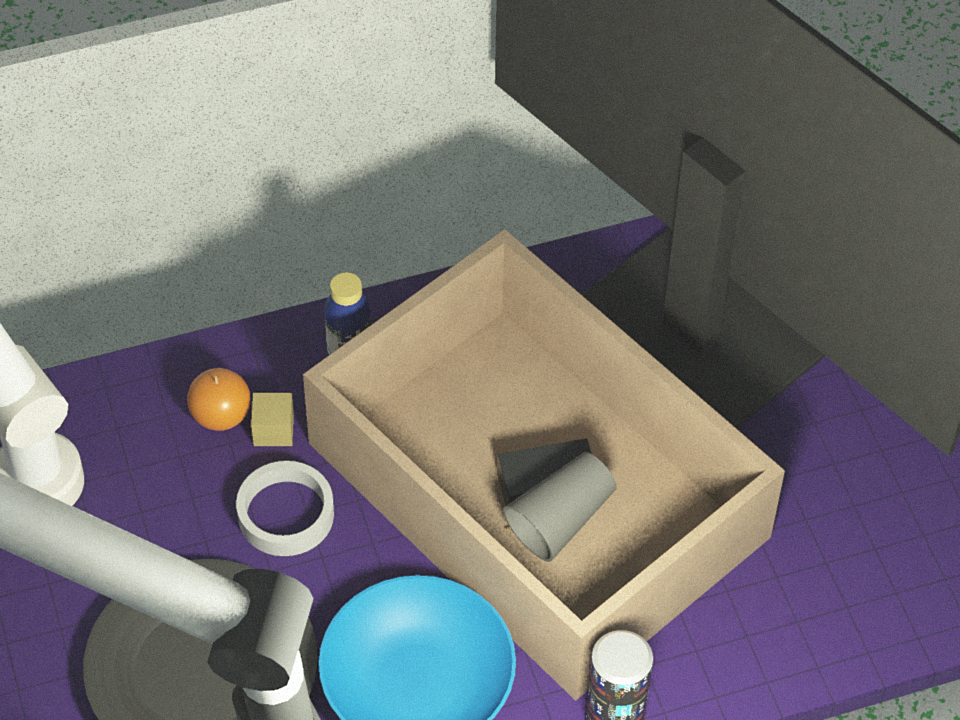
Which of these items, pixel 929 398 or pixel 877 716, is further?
pixel 877 716

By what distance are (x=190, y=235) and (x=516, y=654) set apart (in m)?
0.652

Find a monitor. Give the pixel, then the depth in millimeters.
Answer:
(757, 197), 2253 millimeters

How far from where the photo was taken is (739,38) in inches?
83.74

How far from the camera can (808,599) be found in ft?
7.561

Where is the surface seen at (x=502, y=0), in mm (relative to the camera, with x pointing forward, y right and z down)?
(2405, 22, -355)

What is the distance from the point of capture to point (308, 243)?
2715 millimetres

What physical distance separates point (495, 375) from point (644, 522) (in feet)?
0.732

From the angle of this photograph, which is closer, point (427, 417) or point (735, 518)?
point (735, 518)

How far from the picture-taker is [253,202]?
2.627 m

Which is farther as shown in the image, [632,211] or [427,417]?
[632,211]

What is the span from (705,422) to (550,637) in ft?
0.843

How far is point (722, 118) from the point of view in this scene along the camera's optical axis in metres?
2.222

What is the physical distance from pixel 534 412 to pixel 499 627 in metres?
0.266

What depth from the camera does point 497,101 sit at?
262.1 centimetres

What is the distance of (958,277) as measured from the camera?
2.081 meters

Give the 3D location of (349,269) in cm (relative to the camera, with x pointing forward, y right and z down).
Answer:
(277.7, -14.9, -10.3)

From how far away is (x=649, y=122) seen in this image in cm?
232.4

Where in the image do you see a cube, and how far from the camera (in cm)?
[272,419], 237.1 cm
